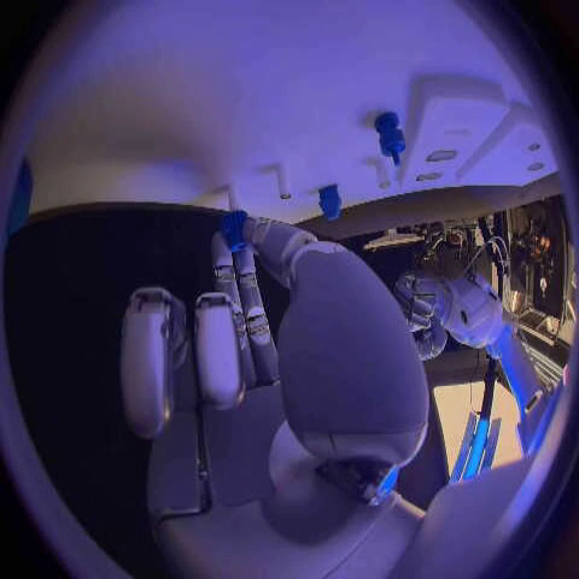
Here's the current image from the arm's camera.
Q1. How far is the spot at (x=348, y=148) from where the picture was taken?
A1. 86 mm.

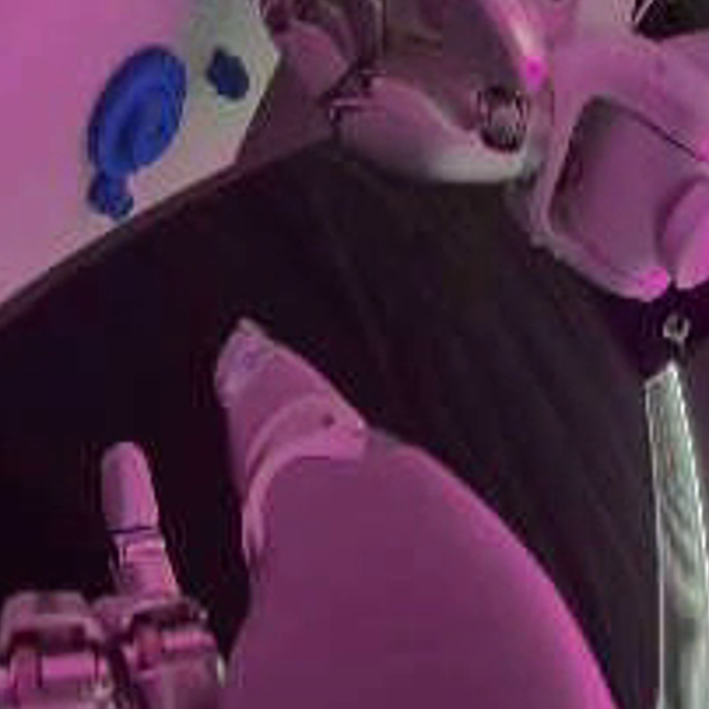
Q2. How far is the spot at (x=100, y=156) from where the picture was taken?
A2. 214 mm.

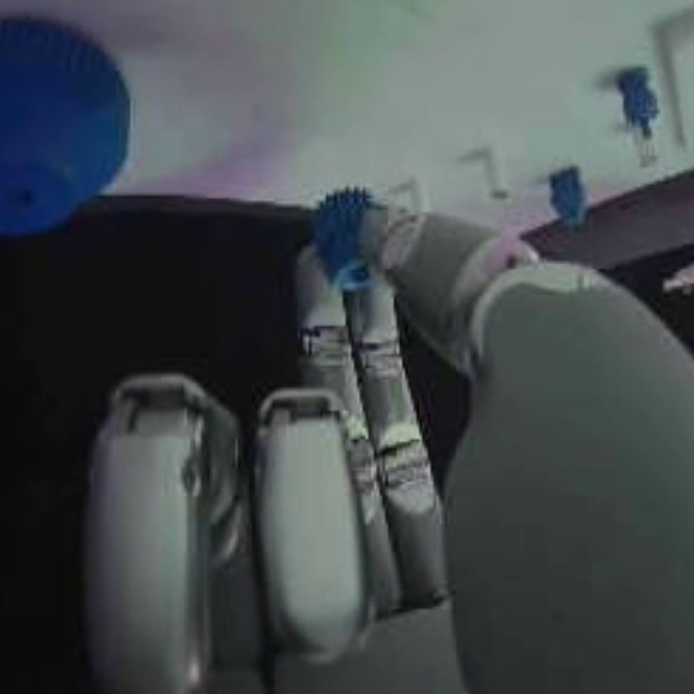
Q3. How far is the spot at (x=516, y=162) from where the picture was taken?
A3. 175 mm.

